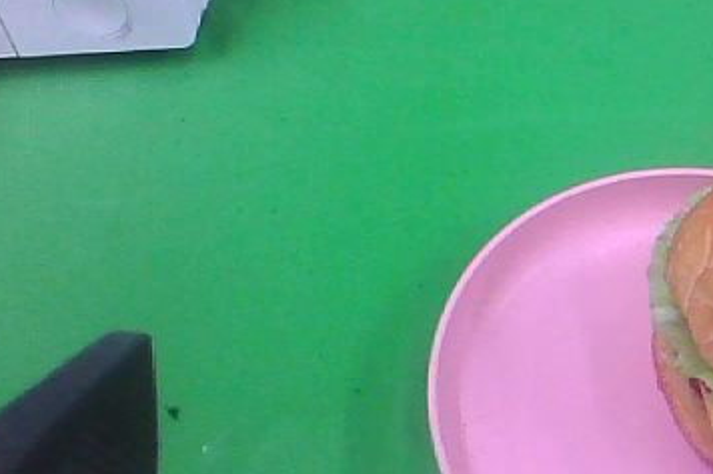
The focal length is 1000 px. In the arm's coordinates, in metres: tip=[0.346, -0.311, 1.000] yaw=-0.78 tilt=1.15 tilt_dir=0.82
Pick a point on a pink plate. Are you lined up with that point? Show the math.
Pink plate: at (549, 427)
Where the gripper would land if it went straight down: below the image
Offset right in the image: about 0.030 m
Offset up in the image: about 0.134 m
Image right, in the arm's axes = (cos(yaw), sin(yaw)) = (cos(-0.78), sin(-0.78)) = (0.711, -0.703)
Image up, in the arm's axes = (-sin(yaw), cos(yaw)) = (0.703, 0.711)
Move = offset right * image right + offset up * image up = 0.030 * (0.711, -0.703) + 0.134 * (0.703, 0.711) = (0.116, 0.074) m
New position = tip + move = (0.346, -0.311) + (0.116, 0.074) = (0.462, -0.237) m
Length of the move = sqrt(0.116^2 + 0.074^2) = 0.138 m
Lined up (within 0.02 m)? 0.138 >= 0.02, so no
